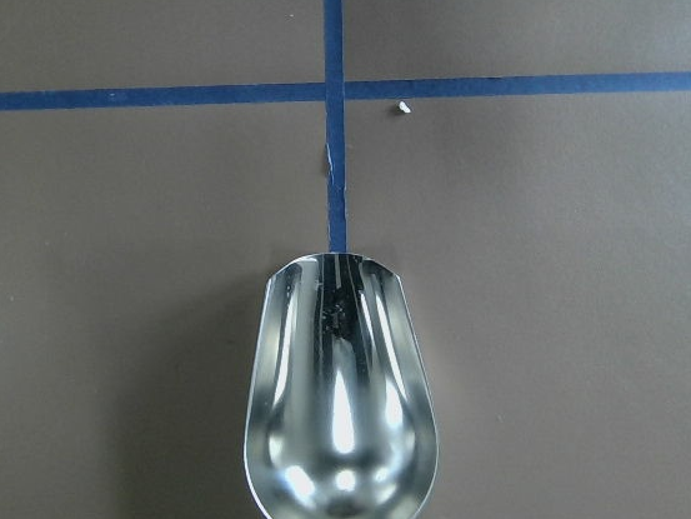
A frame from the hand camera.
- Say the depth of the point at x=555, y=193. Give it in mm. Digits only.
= 322
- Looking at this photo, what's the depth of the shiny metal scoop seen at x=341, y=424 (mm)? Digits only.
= 297
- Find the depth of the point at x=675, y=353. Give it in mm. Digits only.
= 327
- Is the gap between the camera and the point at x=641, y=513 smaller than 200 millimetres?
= no
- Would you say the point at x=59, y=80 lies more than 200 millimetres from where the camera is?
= yes
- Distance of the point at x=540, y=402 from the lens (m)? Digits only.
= 0.327
